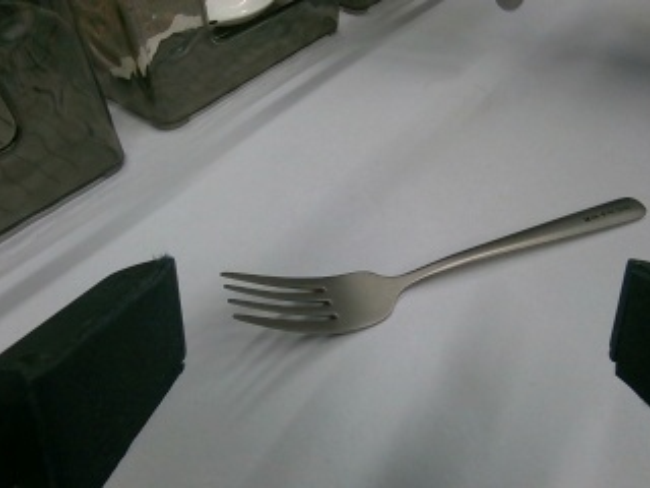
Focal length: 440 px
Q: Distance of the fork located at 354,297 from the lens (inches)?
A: 6.5 in.
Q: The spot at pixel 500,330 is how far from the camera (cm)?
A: 15.7 cm.
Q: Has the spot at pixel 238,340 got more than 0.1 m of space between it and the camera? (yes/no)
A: Yes.
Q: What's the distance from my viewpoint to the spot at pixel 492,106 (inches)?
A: 9.8 in.
